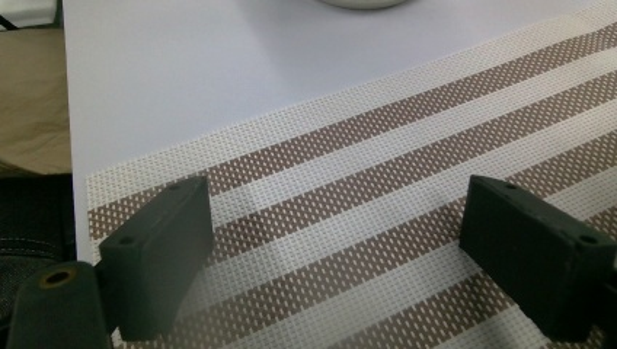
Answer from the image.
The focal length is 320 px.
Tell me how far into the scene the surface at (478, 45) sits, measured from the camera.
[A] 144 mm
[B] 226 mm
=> A
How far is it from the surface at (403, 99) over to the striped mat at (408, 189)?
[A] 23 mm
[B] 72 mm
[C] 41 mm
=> C
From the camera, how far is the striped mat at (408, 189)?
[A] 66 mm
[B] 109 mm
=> B
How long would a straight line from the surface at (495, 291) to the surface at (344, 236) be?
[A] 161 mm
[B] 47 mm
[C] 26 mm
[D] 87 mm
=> B
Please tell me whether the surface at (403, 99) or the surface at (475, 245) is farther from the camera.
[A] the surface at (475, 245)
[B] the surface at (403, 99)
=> B
